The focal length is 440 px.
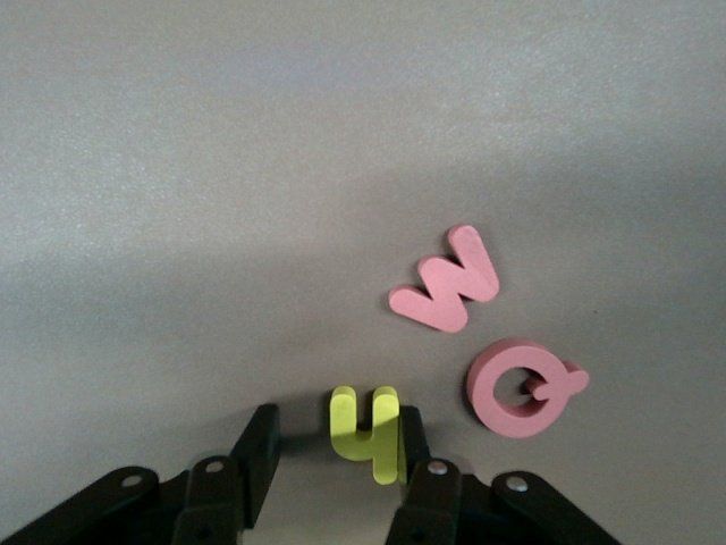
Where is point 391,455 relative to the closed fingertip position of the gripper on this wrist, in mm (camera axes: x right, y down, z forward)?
(19, -1, -14)

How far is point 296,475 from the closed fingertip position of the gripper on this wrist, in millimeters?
19

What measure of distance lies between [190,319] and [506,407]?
0.369ft

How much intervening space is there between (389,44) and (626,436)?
0.155 meters

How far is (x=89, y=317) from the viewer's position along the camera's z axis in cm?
14.7

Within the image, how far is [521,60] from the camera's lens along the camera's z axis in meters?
0.133

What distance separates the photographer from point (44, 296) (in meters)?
0.146

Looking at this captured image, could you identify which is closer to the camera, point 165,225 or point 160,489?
point 160,489

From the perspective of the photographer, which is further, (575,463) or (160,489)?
(575,463)

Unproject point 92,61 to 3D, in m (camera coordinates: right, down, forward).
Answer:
(-0.083, -0.066, 0.133)

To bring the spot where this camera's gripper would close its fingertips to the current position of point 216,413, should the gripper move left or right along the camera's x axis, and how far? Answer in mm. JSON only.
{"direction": "left", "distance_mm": 42}

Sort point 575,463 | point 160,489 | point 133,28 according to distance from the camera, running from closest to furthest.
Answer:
point 160,489 < point 133,28 < point 575,463

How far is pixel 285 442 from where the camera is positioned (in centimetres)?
15.6

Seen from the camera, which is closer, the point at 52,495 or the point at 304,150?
the point at 304,150

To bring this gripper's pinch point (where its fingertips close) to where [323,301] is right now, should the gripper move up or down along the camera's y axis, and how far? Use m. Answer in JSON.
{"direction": "up", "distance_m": 0.054}

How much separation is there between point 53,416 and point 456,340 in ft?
0.472

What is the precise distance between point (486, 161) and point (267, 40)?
0.077m

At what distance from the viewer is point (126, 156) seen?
138 millimetres

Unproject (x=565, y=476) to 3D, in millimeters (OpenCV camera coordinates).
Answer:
(72, 72, 159)

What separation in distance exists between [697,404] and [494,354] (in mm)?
77

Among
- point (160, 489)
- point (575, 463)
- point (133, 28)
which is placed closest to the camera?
point (160, 489)

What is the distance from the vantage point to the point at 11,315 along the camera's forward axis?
0.147 metres

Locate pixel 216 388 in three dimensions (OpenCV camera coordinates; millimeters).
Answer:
(-52, 39, 152)

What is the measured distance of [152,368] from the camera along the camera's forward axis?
15.1 cm

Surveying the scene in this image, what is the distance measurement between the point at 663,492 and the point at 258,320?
6.26 inches

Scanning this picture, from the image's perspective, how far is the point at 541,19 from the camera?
0.429ft

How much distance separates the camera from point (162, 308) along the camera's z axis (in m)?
0.147
